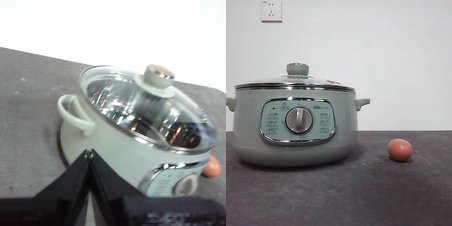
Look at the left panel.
[request] Sideways distance, fingertips to the pot near (123,150) in centimeters? Tell me briefly.
[reply] Maybe 4.3 centimetres right.
[request] Sideways distance, fingertips to the egg near (212,166) in centimeters? Tell me briefly.
[reply] Maybe 25.9 centimetres right.
[request] Checking: how far is the pot near (123,150) from my camera right now in centimeters? Tell me briefly.
[reply] Around 27.3 centimetres.
[request] Tell me the up/down offset of the egg near (212,166) relative to the end effector's line of sight in the wrist image. (Unit: centimeters) Tell me briefly.
[reply] Roughly 19.4 centimetres down.
[request] So how far away from us is the egg near (212,166) in this picture in centimeters? Answer in a sentence.
[reply] It's roughly 45.5 centimetres from the lens.
